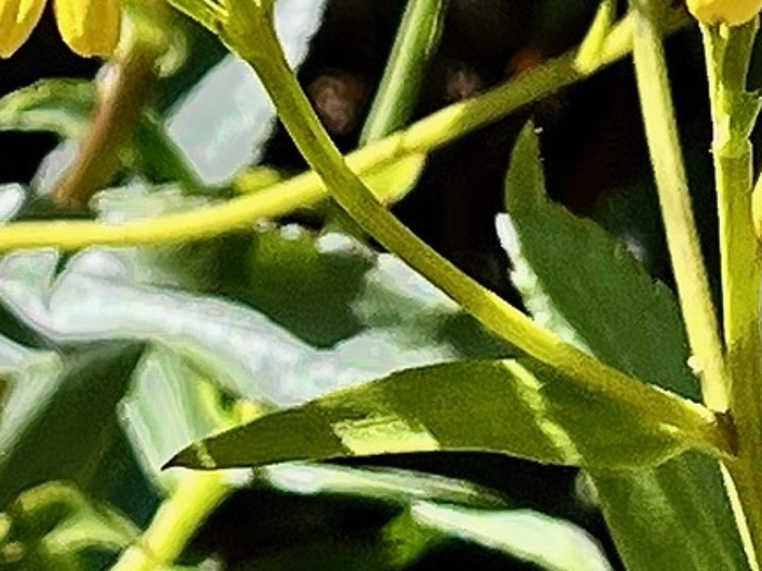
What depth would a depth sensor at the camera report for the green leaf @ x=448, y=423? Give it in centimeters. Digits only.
22.8

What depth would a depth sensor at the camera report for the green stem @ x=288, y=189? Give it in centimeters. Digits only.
25.5

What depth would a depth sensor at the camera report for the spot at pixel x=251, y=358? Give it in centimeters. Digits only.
25.0

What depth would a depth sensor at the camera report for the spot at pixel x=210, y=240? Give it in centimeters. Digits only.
26.2

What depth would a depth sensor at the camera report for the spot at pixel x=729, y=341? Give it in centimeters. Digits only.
22.6

